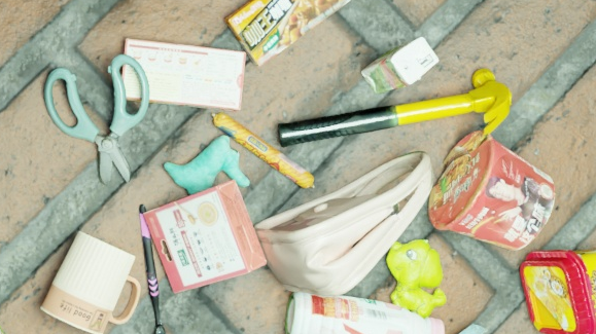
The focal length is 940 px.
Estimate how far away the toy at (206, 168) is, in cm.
121.6
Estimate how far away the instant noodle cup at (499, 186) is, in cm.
120.3
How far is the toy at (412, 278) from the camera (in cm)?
123.6
